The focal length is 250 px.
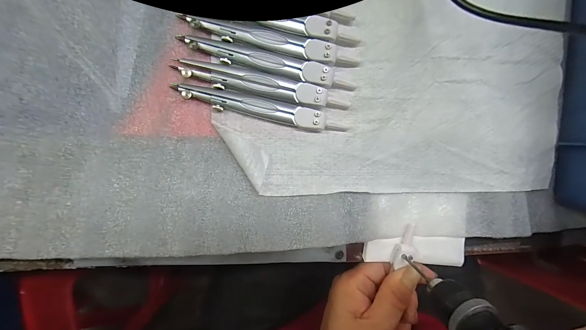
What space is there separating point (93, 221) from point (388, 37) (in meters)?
0.245

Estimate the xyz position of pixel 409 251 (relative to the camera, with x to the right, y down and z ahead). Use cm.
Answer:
(9.6, 7.1, 20.4)

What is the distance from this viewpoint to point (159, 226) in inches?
6.42

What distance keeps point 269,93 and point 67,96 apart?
13.9 cm

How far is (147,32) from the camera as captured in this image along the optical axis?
0.576ft

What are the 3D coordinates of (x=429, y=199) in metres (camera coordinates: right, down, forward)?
(0.116, 0.030, 0.211)

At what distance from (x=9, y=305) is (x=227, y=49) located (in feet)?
1.504

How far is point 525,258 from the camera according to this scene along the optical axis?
1.062 feet

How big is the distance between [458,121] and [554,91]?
0.091 metres

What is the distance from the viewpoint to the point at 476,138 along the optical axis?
0.674 ft

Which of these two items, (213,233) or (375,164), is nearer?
(213,233)

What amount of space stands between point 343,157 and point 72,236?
0.191 metres

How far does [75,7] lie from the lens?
0.551ft

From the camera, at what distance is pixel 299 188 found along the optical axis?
0.179 meters

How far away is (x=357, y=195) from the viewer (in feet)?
0.636

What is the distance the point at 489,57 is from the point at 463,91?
3.3 centimetres

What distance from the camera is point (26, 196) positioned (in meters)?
0.168

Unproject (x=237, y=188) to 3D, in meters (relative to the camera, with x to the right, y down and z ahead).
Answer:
(-0.039, 0.017, 0.175)

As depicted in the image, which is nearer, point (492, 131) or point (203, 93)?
point (203, 93)

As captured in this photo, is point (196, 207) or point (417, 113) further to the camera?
point (417, 113)

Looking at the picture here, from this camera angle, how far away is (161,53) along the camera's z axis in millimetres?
179
